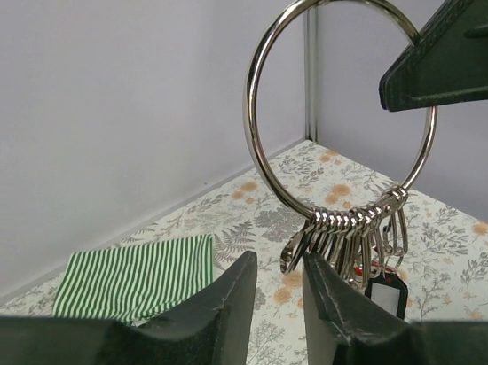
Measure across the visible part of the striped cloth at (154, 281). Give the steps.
Physical size ≈ 27.5 cm
Edges: (57, 295), (212, 273)
Size in pixels = √((212 − 57)² + (295 − 273)²) = 157 px
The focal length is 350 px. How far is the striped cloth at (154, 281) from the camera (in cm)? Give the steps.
Distance from the camera = focal length × physical size ÷ size in pixels = 350 × 27.5 ÷ 157 = 61.3 cm
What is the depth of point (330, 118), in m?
0.961
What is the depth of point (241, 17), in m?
0.713
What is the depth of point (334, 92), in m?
0.906
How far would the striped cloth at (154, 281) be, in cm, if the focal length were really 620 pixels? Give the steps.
Distance from the camera = focal length × physical size ÷ size in pixels = 620 × 27.5 ÷ 157 = 108.6 cm
